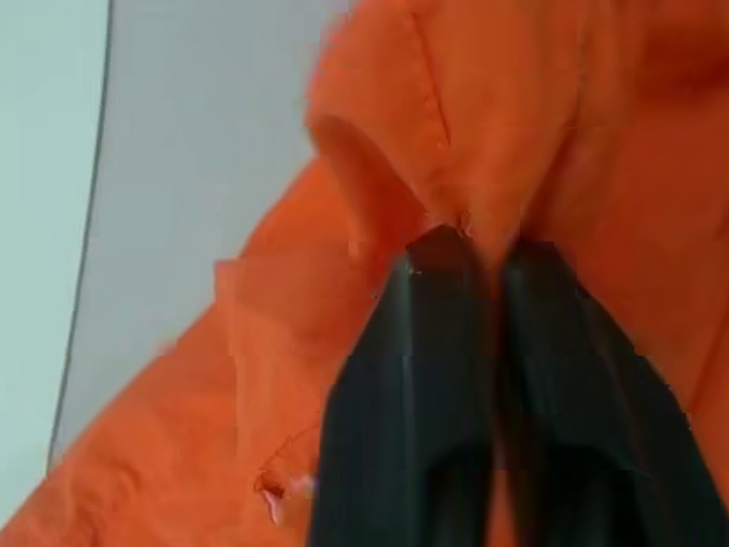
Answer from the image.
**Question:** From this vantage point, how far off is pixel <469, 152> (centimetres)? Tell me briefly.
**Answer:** Pixel <469, 152> lies at roughly 8.7 cm from the camera.

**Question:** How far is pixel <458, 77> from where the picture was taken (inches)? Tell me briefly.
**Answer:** Pixel <458, 77> sits 3.4 in from the camera.

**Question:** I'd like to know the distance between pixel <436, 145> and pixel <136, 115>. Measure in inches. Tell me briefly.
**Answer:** Pixel <436, 145> and pixel <136, 115> sit about 10.4 in from each other.

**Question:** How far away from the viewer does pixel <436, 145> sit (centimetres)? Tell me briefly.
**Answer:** From the viewpoint of this photo, pixel <436, 145> is 8.8 cm away.

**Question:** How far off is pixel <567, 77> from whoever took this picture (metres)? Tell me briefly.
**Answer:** Relative to the camera, pixel <567, 77> sits at a depth of 0.086 m.

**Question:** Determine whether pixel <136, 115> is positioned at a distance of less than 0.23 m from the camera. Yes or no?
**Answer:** no

